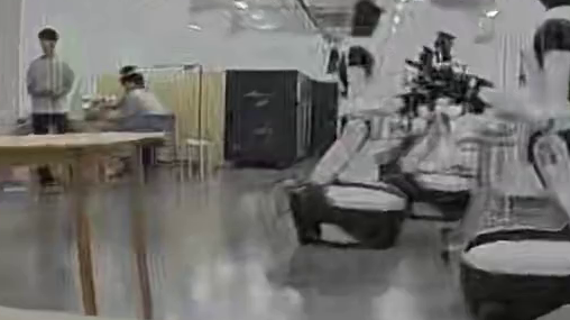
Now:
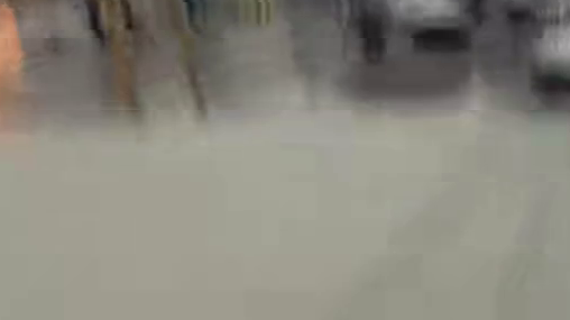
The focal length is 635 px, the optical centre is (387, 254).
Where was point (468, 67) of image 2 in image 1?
[397, 257]
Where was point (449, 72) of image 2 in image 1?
[379, 261]
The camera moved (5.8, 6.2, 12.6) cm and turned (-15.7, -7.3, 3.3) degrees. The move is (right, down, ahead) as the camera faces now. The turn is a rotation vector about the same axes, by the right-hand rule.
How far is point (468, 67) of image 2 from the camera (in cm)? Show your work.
Same point in image 1: (397, 257)
Lens distortion: small
Corrected for the turn = (397, 257) rotated by (15.7, 7.3, -3.3) degrees = (476, 75)
Disparity in x = 476 - 468 = 8 px, too small to triangulate
Depth ≈ 353.8 cm
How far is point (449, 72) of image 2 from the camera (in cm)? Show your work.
Same point in image 1: (379, 261)
Lens distortion: small
Corrected for the turn = (379, 261) rotated by (15.7, 7.3, -3.3) degrees = (457, 80)
Disparity in x = 457 - 449 = 8 px, too small to triangulate
Depth ≈ 346.4 cm
